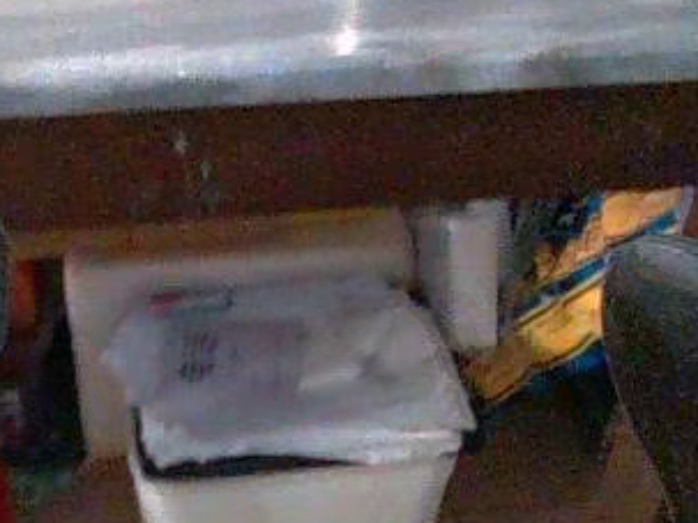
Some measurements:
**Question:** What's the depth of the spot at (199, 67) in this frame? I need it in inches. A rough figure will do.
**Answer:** 15 inches.

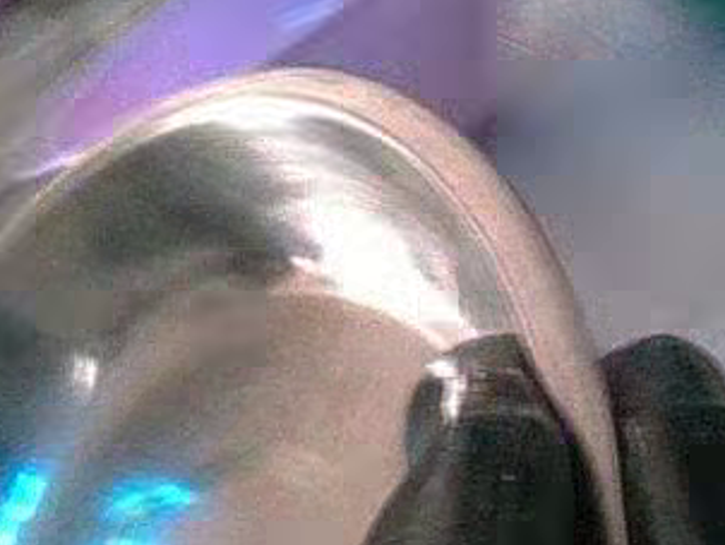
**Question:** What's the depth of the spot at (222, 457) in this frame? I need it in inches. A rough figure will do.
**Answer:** 7 inches.

